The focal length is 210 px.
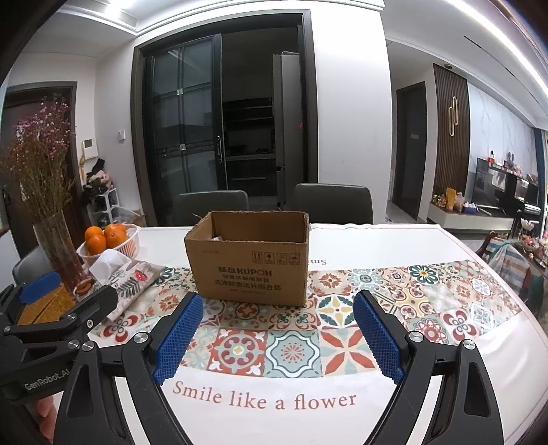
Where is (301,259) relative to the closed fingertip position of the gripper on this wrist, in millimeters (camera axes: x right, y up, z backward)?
(39, -3, -220)

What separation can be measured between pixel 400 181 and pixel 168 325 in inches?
153.46

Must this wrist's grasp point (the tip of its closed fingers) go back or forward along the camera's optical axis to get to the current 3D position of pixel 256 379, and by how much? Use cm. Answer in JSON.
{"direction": "forward", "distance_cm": 13.6}

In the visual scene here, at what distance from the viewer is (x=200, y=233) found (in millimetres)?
434

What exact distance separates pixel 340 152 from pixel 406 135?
240.0 centimetres

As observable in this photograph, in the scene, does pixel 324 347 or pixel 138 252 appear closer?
pixel 324 347

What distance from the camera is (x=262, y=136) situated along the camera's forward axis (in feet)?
10.666

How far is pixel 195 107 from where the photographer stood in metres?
1.383

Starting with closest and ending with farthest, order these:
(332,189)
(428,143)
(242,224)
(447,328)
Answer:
(447,328)
(242,224)
(332,189)
(428,143)

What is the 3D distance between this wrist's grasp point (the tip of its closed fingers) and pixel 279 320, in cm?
27.4

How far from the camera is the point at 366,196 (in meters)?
0.891

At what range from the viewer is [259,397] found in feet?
0.774

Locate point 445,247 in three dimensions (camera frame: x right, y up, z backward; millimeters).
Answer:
(597, -41, -572)

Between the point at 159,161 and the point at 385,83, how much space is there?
198.1 centimetres

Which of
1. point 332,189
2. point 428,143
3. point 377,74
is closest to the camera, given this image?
point 332,189

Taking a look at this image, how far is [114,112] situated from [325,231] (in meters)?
2.067

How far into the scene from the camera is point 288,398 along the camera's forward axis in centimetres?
23.4

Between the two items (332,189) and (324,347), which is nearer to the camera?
(324,347)

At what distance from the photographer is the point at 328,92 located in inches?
47.54

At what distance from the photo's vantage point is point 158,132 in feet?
4.811

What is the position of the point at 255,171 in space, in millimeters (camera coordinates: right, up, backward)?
(-366, 1072, -3405)

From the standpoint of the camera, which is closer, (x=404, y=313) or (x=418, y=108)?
(x=404, y=313)

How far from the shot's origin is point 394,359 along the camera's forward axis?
2.56 inches

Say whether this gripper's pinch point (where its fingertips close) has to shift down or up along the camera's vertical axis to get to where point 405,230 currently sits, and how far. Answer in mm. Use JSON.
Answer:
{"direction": "up", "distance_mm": 58}

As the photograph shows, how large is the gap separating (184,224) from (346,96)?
1.351 meters

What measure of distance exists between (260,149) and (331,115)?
2240 millimetres

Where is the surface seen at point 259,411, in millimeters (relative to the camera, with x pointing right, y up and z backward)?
(-24, -241, -214)
